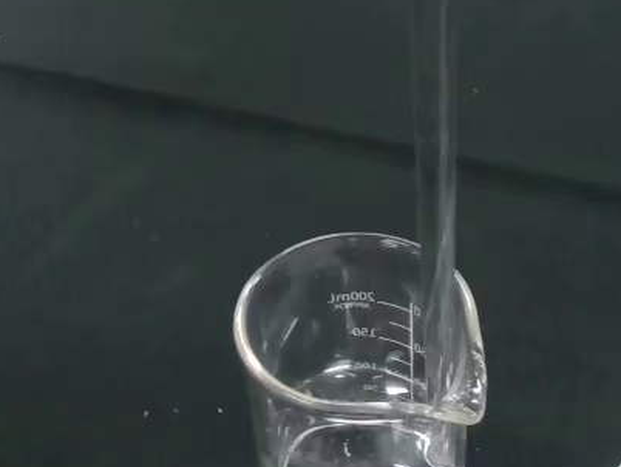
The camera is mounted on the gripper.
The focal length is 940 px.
The camera sees the spot at pixel (x=252, y=170) at a depth of 46.7 centimeters.
The spot at pixel (x=42, y=339) appears at a camera distance of 39.3 centimeters.
Measured from the camera, the spot at pixel (x=234, y=126) is 49.7 centimeters away.
From the look of it, the spot at pixel (x=294, y=161) is 47.1 centimeters from the camera.
The scene depth at the spot at pixel (x=618, y=277) is 39.8 centimeters.
In this image, the depth of the spot at pixel (x=326, y=150) is roughly 47.6 centimeters.
